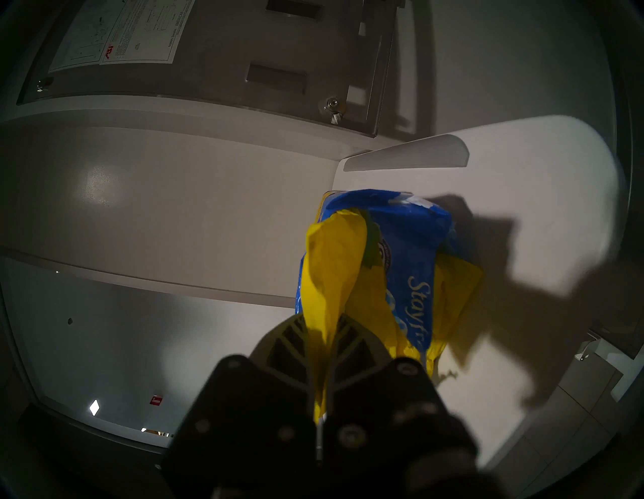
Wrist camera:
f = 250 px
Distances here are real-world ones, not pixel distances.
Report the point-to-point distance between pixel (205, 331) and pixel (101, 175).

2081 millimetres

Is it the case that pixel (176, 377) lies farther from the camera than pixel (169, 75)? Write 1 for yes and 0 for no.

1

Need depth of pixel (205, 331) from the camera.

2339 millimetres

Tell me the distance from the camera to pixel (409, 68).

394 millimetres

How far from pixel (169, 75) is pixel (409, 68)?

396 millimetres

